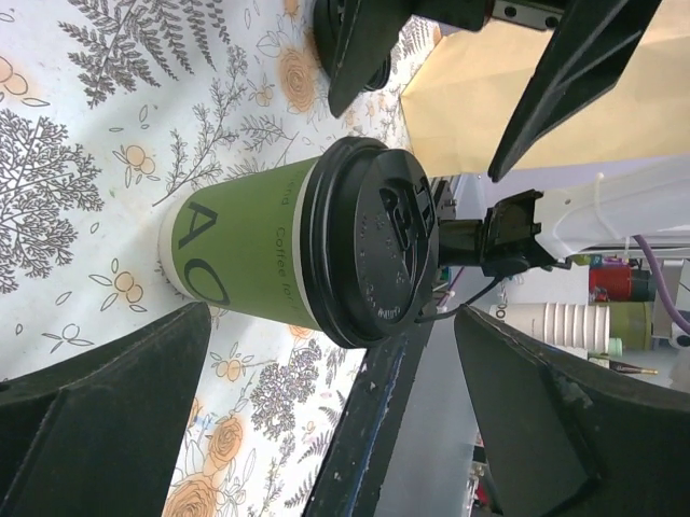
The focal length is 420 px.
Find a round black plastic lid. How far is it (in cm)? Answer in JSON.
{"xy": [370, 232], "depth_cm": 15.5}
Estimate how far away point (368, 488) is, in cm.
41.5
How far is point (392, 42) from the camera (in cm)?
21.4
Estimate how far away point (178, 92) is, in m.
0.224
